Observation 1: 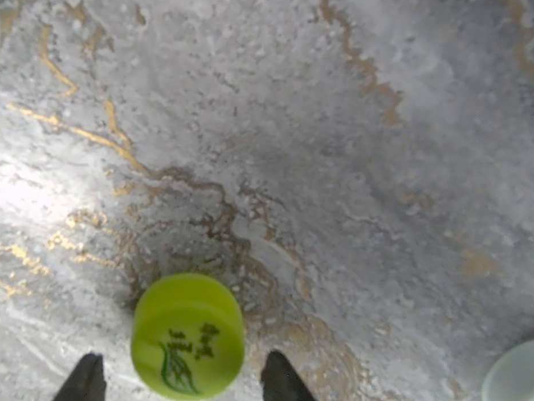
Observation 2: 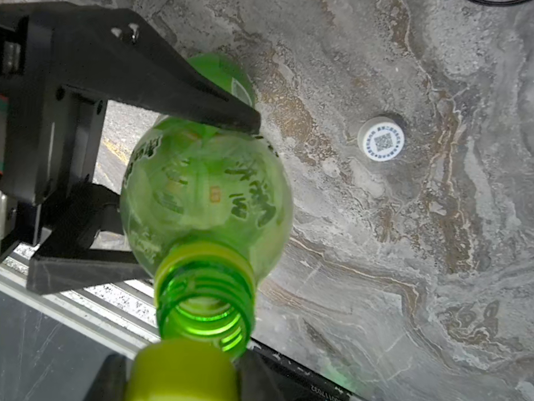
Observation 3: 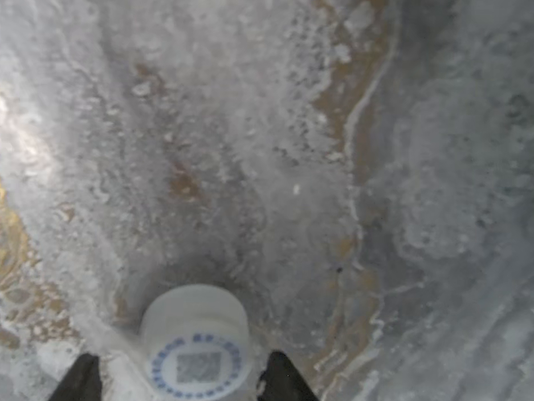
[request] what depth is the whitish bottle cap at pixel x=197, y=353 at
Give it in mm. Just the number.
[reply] 99
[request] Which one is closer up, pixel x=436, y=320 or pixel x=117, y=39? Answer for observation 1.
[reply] pixel x=117, y=39
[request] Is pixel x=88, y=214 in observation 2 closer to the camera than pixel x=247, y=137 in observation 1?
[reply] no
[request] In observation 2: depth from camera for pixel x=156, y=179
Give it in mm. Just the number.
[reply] 140
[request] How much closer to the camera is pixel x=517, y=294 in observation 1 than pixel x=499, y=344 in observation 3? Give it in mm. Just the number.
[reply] 27
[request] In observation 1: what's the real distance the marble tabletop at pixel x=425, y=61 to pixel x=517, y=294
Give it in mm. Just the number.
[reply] 67
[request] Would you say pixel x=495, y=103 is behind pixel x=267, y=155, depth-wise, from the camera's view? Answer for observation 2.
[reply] yes
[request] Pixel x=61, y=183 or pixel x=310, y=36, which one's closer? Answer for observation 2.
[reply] pixel x=61, y=183
